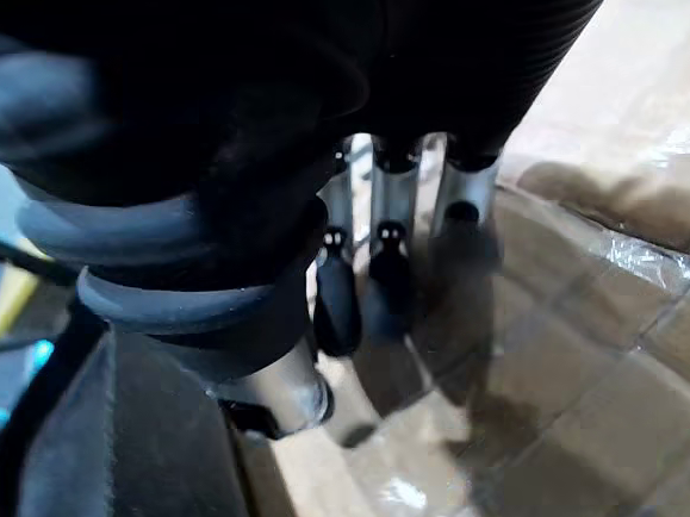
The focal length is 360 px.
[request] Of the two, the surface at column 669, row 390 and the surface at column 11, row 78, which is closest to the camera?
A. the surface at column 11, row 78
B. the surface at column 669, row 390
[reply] A
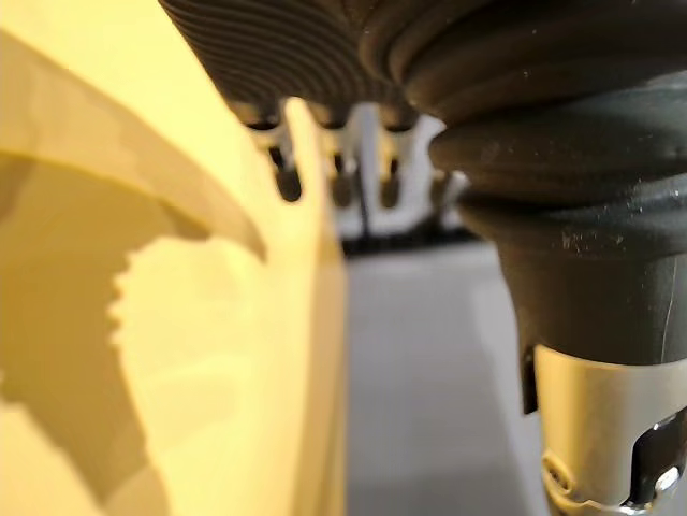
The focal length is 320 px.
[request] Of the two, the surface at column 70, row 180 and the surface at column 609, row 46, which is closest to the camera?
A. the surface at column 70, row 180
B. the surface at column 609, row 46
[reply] B
